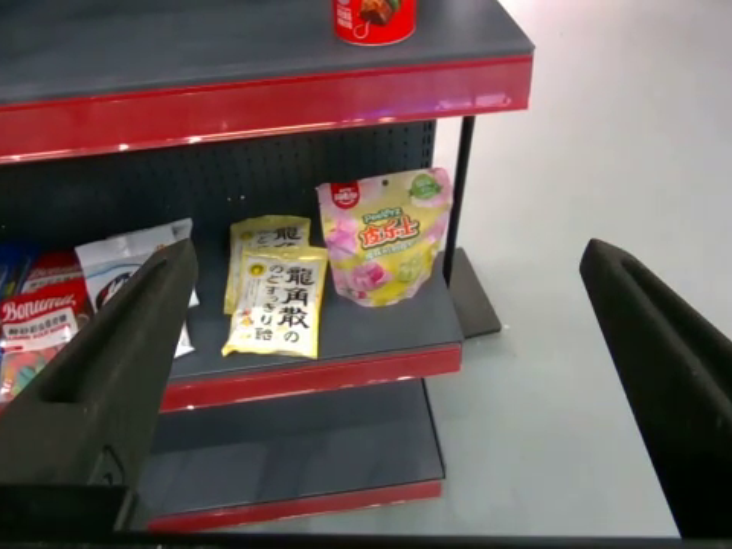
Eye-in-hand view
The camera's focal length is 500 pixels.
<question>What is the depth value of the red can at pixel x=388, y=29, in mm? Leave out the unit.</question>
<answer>380</answer>
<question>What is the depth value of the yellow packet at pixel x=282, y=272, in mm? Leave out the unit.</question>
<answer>767</answer>
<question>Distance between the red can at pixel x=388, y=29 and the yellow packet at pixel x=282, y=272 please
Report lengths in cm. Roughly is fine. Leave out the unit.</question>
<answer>45</answer>
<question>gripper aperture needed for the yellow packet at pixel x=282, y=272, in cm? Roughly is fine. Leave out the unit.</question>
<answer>12</answer>
